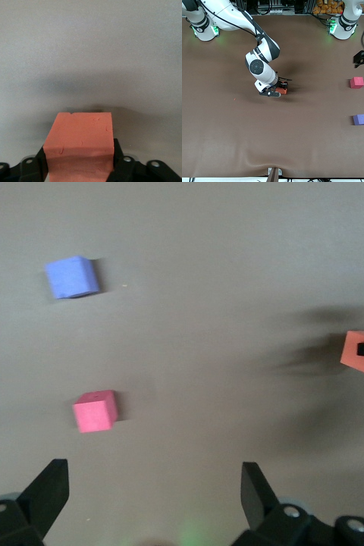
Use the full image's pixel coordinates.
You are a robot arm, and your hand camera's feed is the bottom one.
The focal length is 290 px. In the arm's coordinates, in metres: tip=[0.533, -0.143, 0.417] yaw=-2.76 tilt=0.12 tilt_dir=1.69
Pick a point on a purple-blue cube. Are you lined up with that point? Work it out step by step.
Purple-blue cube: at (71, 277)
Going straight down, the gripper lands at: (174, 355)
Error right in the picture ≈ -0.166 m
Error up in the picture ≈ 0.144 m
Picture right, in the arm's axes = (cos(yaw), sin(yaw)) = (cos(-2.76), sin(-2.76)) = (-0.928, -0.372)
Picture up, in the arm's axes = (-sin(yaw), cos(yaw)) = (0.372, -0.928)
Move = error right × picture right + error up × picture up = -0.166 × (-0.928, -0.372) + 0.144 × (0.372, -0.928) = (0.208, -0.072) m
Target = tip + move = (0.533, -0.143) + (0.208, -0.072) = (0.741, -0.215) m
Length of the move = √(0.208² + (-0.072)²) = 0.220 m
Lined up (within 0.02 m)? 0.220 ≥ 0.02, so no
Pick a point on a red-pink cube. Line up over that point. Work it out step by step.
Red-pink cube: at (95, 411)
Going straight down, the gripper lands at: (174, 355)
Error right in the picture ≈ -0.148 m
Error up in the picture ≈ -0.093 m
Picture right, in the arm's axes = (cos(yaw), sin(yaw)) = (cos(-2.76), sin(-2.76)) = (-0.928, -0.372)
Picture up, in the arm's axes = (-sin(yaw), cos(yaw)) = (0.372, -0.928)
Move = error right × picture right + error up × picture up = -0.148 × (-0.928, -0.372) + (-0.093) × (0.372, -0.928) = (0.103, 0.141) m
Target = tip + move = (0.533, -0.143) + (0.103, 0.141) = (0.636, -0.002) m
Length of the move = √(0.103² + 0.141²) = 0.175 m
Already lined up (within 0.02 m)? 0.175 ≥ 0.02, so no
